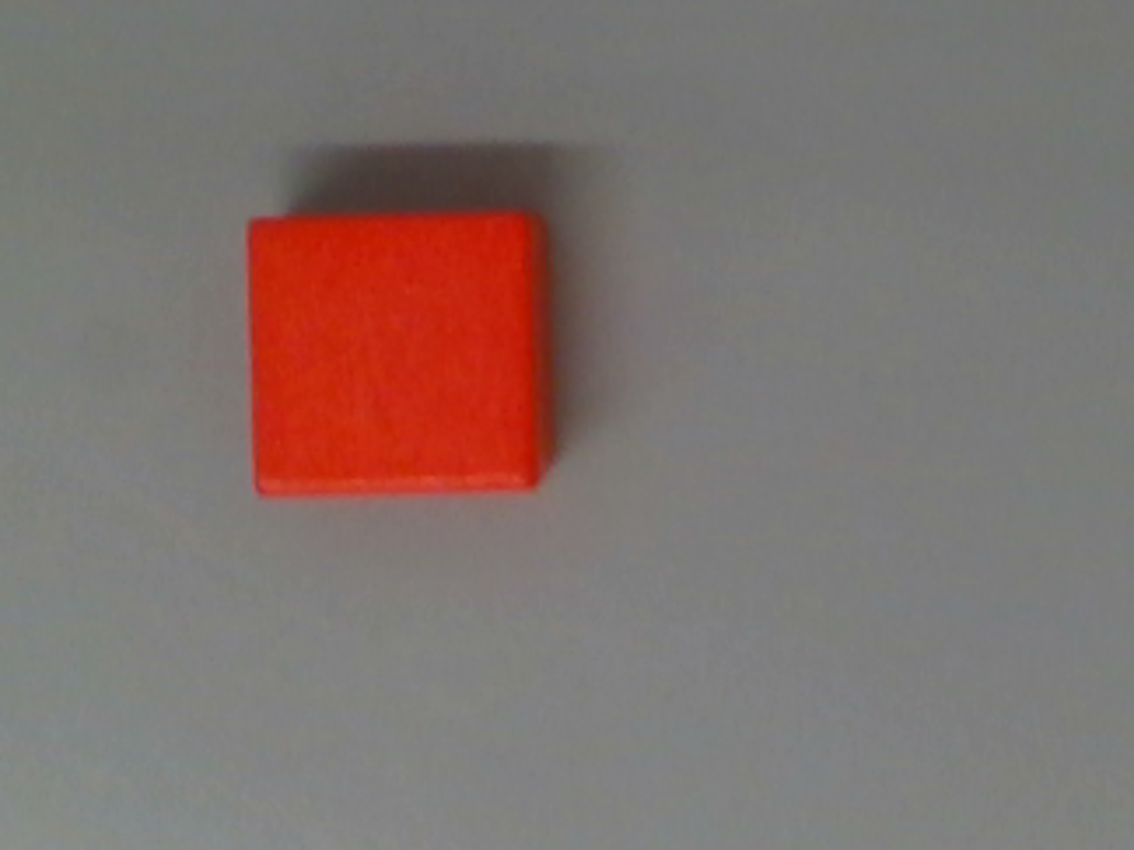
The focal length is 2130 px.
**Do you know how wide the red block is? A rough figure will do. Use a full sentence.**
The red block is roughly 5 centimetres across.

